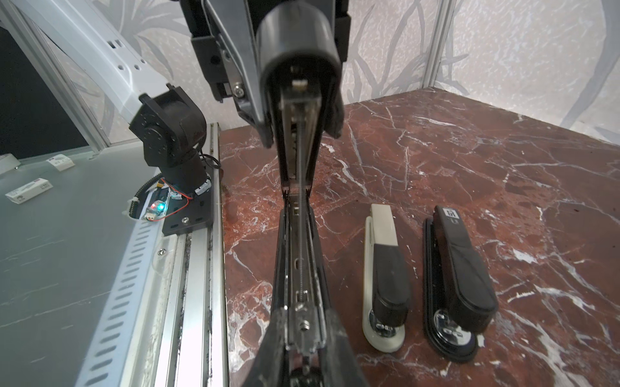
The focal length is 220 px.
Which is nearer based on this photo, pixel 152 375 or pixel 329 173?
pixel 152 375

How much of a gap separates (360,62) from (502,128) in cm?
41.6

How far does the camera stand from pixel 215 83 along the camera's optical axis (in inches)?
6.08

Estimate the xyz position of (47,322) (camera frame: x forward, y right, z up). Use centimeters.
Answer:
(24.0, -28.1, -13.2)

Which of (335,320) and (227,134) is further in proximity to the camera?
(227,134)

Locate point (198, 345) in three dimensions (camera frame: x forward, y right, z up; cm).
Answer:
(21.3, -10.1, -13.8)

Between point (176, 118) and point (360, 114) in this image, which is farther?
point (360, 114)

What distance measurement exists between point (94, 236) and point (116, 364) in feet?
0.700

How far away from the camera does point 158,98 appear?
0.925 feet

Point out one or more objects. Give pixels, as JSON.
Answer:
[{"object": "open metal channel", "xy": [300, 235]}]

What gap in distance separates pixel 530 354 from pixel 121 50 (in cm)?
51.7

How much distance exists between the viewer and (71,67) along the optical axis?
0.489 m

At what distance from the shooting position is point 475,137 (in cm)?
46.0

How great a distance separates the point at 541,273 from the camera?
23.6cm

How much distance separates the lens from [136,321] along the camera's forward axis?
23.2 cm

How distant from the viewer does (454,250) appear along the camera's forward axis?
20.4cm

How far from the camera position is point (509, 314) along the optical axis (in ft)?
0.686

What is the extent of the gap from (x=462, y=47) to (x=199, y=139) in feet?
2.577
